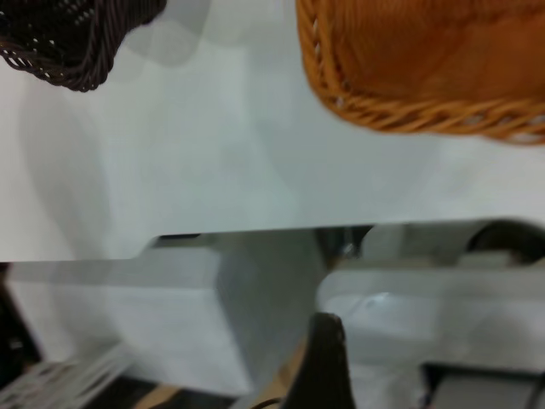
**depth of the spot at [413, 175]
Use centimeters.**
32.9 centimeters

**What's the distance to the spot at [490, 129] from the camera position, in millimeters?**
206 millimeters

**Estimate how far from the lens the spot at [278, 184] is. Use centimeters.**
39.0 centimeters

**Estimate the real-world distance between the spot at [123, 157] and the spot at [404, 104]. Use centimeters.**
31.9 centimeters

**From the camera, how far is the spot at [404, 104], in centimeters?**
22.1 centimeters

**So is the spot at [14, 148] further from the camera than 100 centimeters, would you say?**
No

